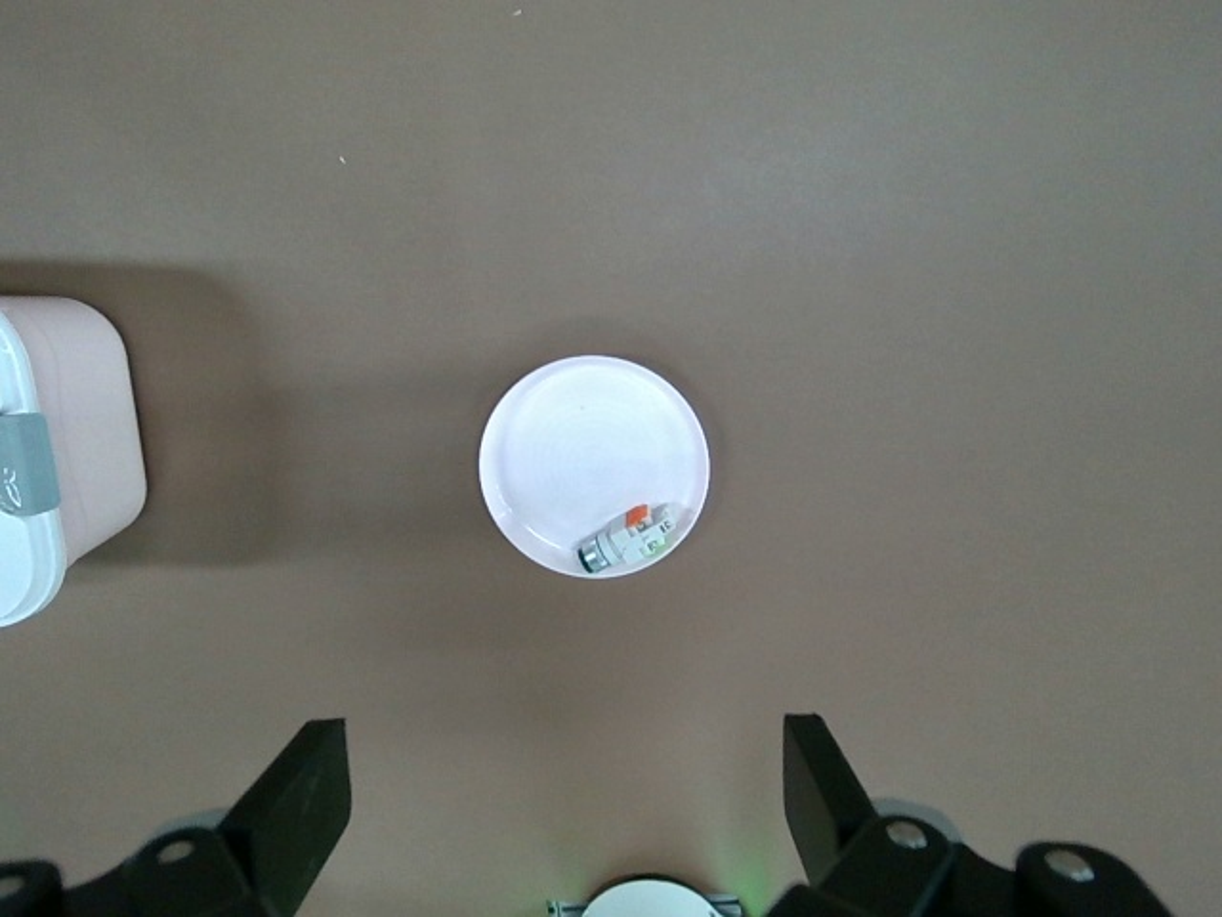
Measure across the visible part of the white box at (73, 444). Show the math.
True size ≈ 19.6 cm
Edges: (73, 300), (73, 562)
Size in pixels = 562 - 300 = 262 px
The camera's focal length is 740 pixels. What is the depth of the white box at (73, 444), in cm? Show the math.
Depth = focal length × true size / size in pixels = 740 × 19.6 / 262 = 55.4 cm
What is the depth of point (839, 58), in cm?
52.3
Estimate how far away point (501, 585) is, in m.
0.639
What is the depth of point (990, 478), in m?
0.597
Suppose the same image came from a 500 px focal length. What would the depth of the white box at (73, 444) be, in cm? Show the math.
Depth = focal length × true size / size in pixels = 500 × 19.6 / 262 = 37.4 cm
